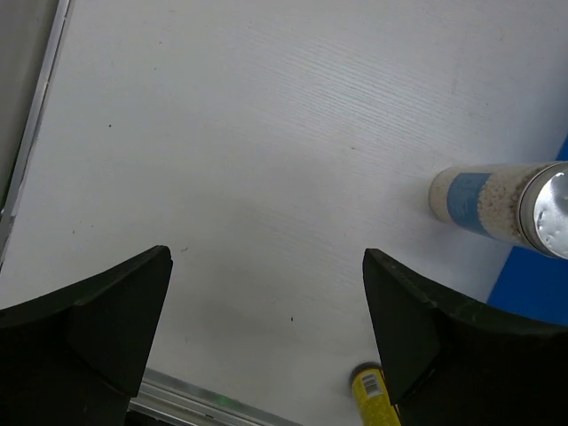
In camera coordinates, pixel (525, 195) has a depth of 205 millimeters.
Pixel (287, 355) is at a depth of 368 millimeters.
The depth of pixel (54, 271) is 369 millimeters.
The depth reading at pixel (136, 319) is 116 millimeters.
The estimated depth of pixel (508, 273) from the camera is 326 millimeters.
